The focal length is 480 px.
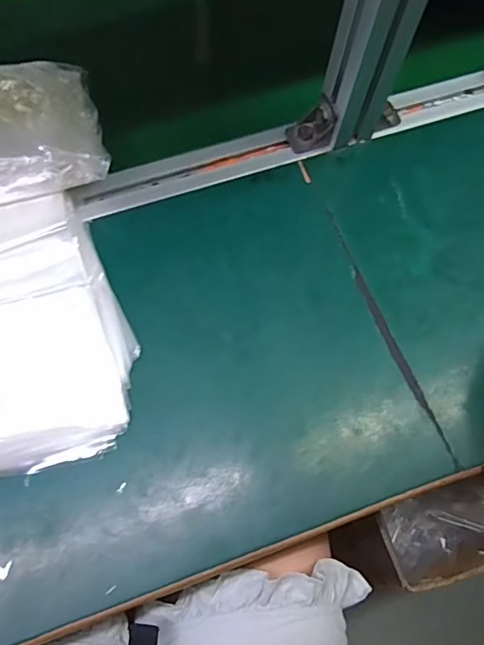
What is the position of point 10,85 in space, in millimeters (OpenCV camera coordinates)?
(-194, -195, 416)

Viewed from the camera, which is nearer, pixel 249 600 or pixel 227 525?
pixel 227 525

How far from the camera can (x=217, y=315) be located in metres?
0.390

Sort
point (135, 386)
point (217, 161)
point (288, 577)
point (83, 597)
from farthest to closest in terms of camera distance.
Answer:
point (217, 161)
point (288, 577)
point (135, 386)
point (83, 597)

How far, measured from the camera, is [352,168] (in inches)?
17.86

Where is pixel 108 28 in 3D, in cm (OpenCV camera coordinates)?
(-16.0, -34.5, 60.7)

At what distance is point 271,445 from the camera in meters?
0.350

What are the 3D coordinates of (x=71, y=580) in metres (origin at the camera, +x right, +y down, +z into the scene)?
(-0.113, 0.173, 0.298)

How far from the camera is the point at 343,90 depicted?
418mm

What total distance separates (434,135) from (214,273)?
25.0 centimetres

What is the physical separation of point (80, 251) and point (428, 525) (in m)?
0.752

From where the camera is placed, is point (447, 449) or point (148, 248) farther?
point (148, 248)

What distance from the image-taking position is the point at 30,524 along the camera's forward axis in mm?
311

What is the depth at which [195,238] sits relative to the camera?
41.6cm

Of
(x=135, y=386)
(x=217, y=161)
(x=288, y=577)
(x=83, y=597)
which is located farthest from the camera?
(x=217, y=161)

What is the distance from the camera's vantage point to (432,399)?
370 mm

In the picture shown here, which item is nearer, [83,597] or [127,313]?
[83,597]

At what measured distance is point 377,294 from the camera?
40.2 cm

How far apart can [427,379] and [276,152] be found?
0.797ft

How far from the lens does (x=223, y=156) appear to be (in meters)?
0.466

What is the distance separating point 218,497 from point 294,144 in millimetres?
317

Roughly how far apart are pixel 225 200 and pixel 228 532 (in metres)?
0.277

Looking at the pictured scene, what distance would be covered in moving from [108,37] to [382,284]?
466 millimetres
